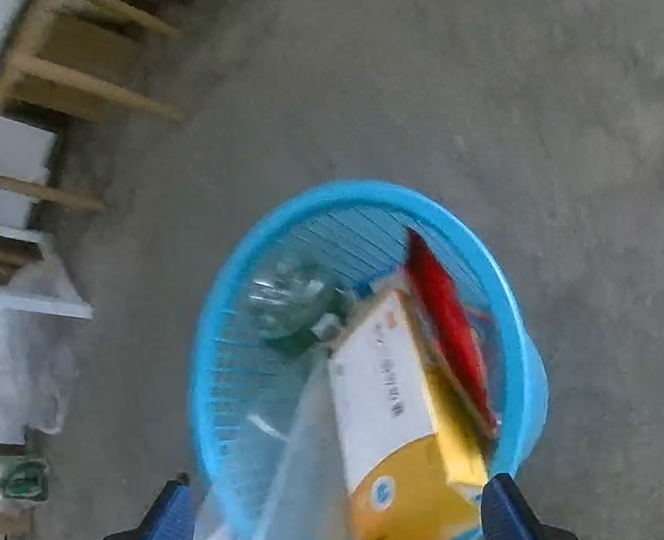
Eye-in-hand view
Operator: the point at <587, 182> vs the point at <325, 414>, which is further away
Reply in plain English.
Robot: The point at <587, 182> is further.
Operator: Which sits further from the lens, the point at <12, 392> or the point at <243, 178>? Reply in plain English.
Robot: The point at <12, 392> is further.
Operator: Compare the point at <342, 319> with the point at <530, 192>: which one is closer to the camera? Reply in plain English.
Robot: The point at <342, 319> is closer to the camera.
Operator: Estimate how far from the lens the point at <205, 427> is. Reply in plain English.
Robot: It's 34.1 centimetres away.
Operator: Find the real distance, not the image one, between the point at <243, 178> and the point at <205, 427>. Reply in plain English.
Robot: It's about 49.3 centimetres.
